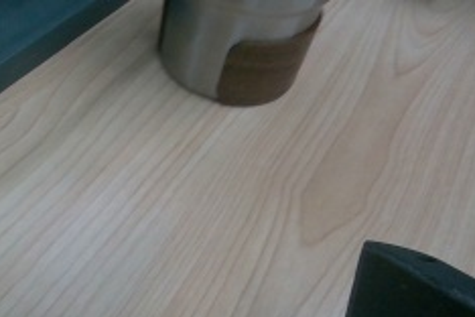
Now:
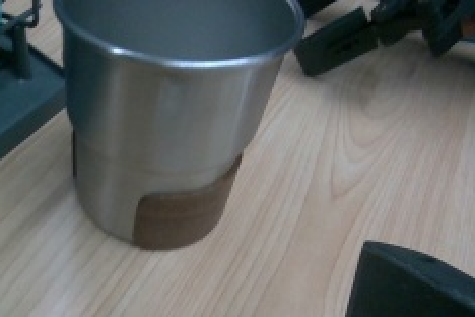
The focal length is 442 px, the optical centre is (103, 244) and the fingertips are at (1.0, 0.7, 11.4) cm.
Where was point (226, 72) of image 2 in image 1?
out of view
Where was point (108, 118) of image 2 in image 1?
out of view
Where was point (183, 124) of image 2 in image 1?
out of view
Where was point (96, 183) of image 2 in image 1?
[187, 36]
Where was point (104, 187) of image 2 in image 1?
[195, 38]
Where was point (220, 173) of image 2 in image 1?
[302, 27]
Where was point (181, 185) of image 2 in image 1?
[268, 33]
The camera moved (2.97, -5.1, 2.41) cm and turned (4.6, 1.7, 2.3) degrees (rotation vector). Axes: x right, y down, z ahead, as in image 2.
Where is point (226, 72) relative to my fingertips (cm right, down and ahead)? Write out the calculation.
In image 1: out of view, so can't triangulate
Depth: about 11.7 cm
Right of the camera = (x - centre x) * depth / focal length = (226 - 103) * 11.7 / 442 = 3.3 cm
Down from the camera = (y - centre y) * depth / focal length = (72 - 244) * 11.7 / 442 = -4.6 cm
Offset = (right, down, depth) - fingertips = (3.3, -4.6, 11.7) - (1.0, 0.7, 11.4) = (2.3, -5.3, 0.3) cm
Is that point where the fingertips would close? no
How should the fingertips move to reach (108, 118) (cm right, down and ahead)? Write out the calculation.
In image 1: out of view, so can't triangulate
Depth: about 13.8 cm
Right of the camera = (x - centre x) * depth / focal length = (108 - 103) * 13.8 / 442 = 0.2 cm
Down from the camera = (y - centre y) * depth / focal length = (118 - 244) * 13.8 / 442 = -3.9 cm
Offset = (right, down, depth) - fingertips = (0.2, -3.9, 13.8) - (1.0, 0.7, 11.4) = (-0.8, -4.6, 2.4) cm
Is that point where the fingertips would close? no
